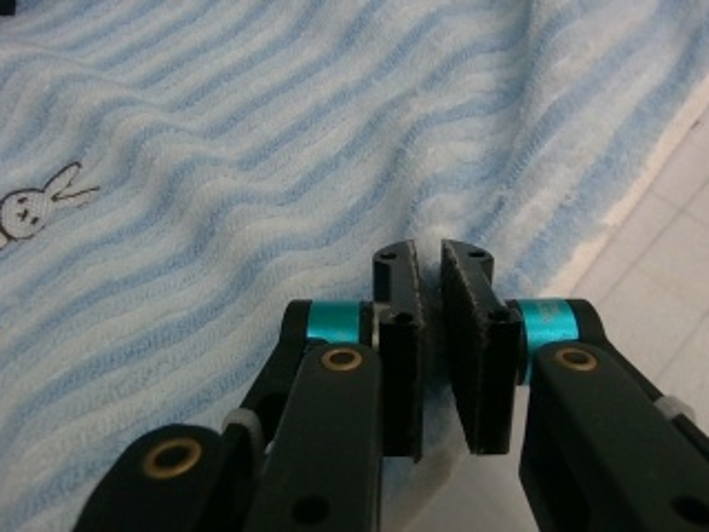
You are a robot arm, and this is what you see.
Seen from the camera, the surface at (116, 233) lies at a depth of 12.8 cm.
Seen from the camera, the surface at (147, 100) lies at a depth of 16.5 cm.
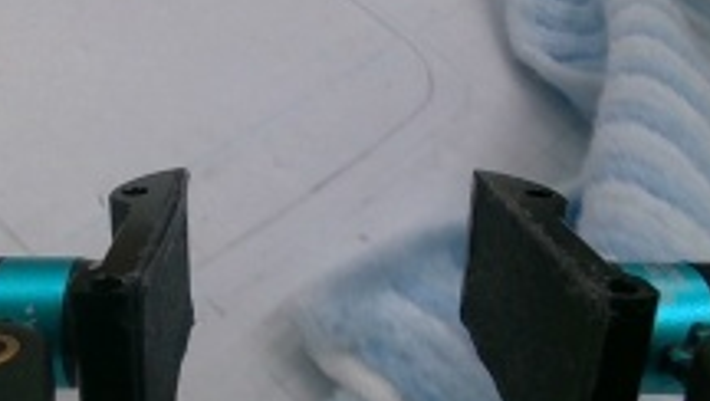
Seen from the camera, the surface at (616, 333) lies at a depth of 7.4 cm.
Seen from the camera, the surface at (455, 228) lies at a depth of 19.2 cm.
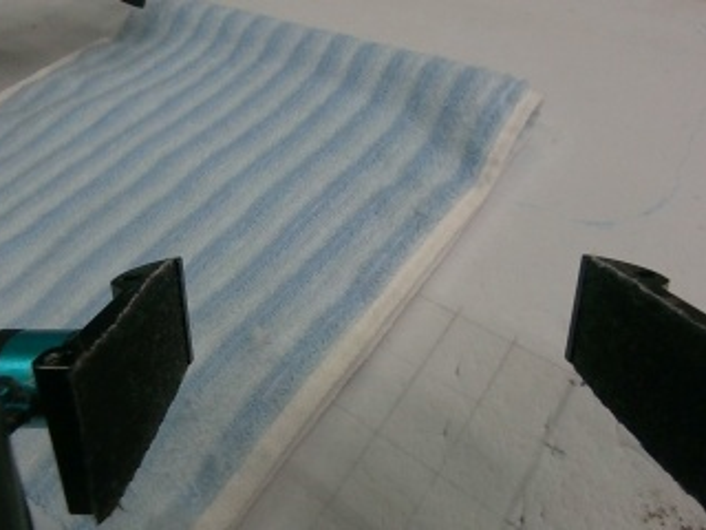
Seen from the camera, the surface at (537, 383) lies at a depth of 14.5 cm.
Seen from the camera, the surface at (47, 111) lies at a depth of 25.7 cm.
